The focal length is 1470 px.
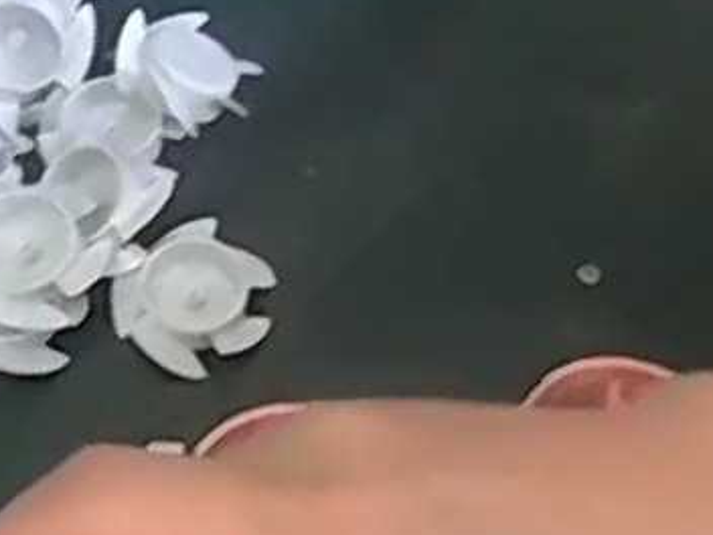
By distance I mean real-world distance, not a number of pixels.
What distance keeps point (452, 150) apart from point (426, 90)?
0.020m

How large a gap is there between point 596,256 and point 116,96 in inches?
5.72

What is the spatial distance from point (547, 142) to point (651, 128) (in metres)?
0.029

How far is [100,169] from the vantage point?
381 mm

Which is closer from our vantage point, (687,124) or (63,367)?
(63,367)

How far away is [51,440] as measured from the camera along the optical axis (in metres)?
0.373

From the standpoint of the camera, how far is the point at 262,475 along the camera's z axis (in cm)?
24.1

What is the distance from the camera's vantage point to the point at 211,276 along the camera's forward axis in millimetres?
391

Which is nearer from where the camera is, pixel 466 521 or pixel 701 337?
pixel 466 521

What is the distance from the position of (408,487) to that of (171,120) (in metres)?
0.185

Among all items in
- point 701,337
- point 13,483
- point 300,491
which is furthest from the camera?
point 701,337

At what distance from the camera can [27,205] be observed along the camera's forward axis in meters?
0.374

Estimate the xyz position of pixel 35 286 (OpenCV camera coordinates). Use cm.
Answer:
(-8.3, 0.5, 37.4)

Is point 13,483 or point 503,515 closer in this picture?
point 503,515

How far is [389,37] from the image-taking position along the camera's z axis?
45.2cm

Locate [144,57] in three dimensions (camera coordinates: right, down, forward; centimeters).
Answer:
(-5.8, -5.8, 40.2)

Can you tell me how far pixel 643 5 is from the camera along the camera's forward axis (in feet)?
1.463

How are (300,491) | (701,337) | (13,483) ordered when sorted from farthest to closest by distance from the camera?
(701,337) > (13,483) > (300,491)

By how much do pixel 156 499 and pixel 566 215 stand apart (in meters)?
0.225

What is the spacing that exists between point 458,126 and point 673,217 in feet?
0.219

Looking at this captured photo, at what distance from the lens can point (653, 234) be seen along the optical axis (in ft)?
1.404

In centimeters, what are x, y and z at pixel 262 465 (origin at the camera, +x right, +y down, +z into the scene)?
(-1.6, 3.3, 24.2)

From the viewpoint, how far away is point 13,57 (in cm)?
41.0
